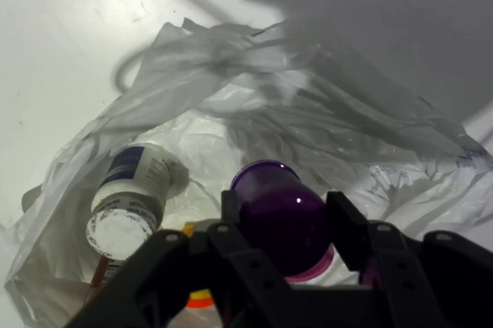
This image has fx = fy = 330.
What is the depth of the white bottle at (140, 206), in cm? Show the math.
Actual size ≈ 4.6 cm
Edges: (103, 181), (161, 221)
Size in pixels = √((161 − 103)² + (221 − 181)²) = 70 px
Depth = focal length × actual size ÷ size in pixels = 330 × 4.6 ÷ 70 = 21.7 cm
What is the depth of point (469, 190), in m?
0.224
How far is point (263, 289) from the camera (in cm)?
8.7
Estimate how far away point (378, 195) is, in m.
0.267
